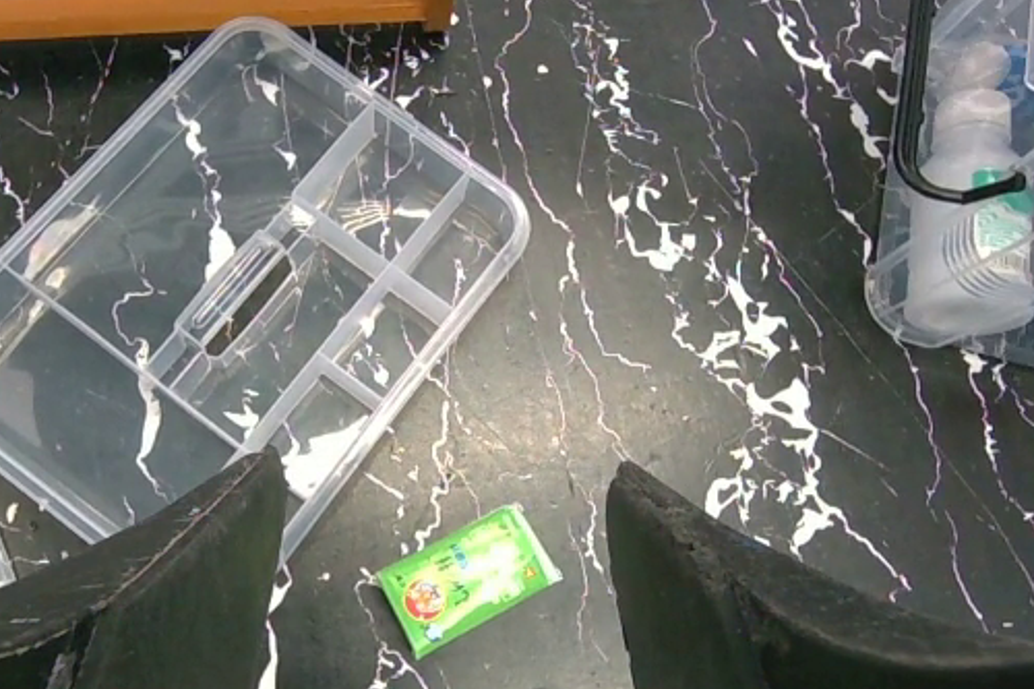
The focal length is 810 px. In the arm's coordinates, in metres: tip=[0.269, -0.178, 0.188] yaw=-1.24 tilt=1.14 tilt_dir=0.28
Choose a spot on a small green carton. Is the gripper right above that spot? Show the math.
Small green carton: at (449, 588)
Spot straight below the gripper: (401, 542)
Error right in the picture ≈ 0.016 m
Error up in the picture ≈ -0.017 m
Picture right, in the arm's axes = (cos(yaw), sin(yaw)) = (cos(-1.24), sin(-1.24)) = (0.325, -0.946)
Picture up, in the arm's axes = (-sin(yaw), cos(yaw)) = (0.946, 0.325)
Move = error right · picture right + error up · picture up = 0.016 · (0.325, -0.946) + (-0.017) · (0.946, 0.325) = (-0.011, -0.021) m
Goal = tip + move = (0.269, -0.178) + (-0.011, -0.021) = (0.258, -0.199) m
Distance to move = √((-0.011)² + (-0.021)²) = 0.024 m
Lined up (within 0.02 m)? 0.024 ≥ 0.02, so no
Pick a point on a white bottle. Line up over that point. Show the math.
White bottle: at (968, 259)
Spot straight below the gripper: (401, 542)
Error right in the picture ≈ 0.206 m
Error up in the picture ≈ 0.102 m
Picture right, in the arm's axes = (cos(yaw), sin(yaw)) = (cos(-1.24), sin(-1.24)) = (0.325, -0.946)
Picture up, in the arm's axes = (-sin(yaw), cos(yaw)) = (0.946, 0.325)
Move = error right · picture right + error up · picture up = 0.206 · (0.325, -0.946) + 0.102 · (0.946, 0.325) = (0.163, -0.162) m
Goal = tip + move = (0.269, -0.178) + (0.163, -0.162) = (0.432, -0.340) m
Distance to move = √(0.163² + (-0.162)²) = 0.230 m
Lined up already (within 0.02 m)? 0.230 ≥ 0.02, so no
